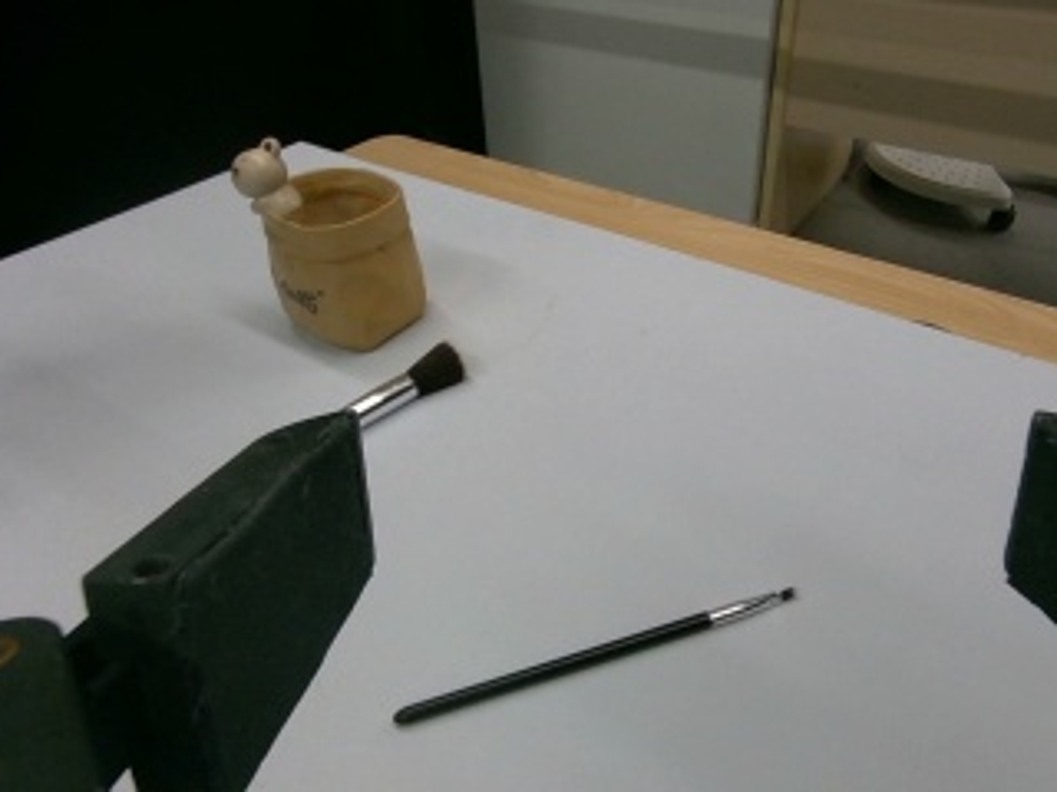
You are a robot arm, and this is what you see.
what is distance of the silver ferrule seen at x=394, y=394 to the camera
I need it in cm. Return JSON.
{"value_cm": 35.4}

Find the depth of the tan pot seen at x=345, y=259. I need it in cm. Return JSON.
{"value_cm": 36.1}

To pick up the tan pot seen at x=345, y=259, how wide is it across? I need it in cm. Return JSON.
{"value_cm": 7.6}

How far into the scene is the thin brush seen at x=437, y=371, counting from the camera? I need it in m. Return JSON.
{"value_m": 0.363}

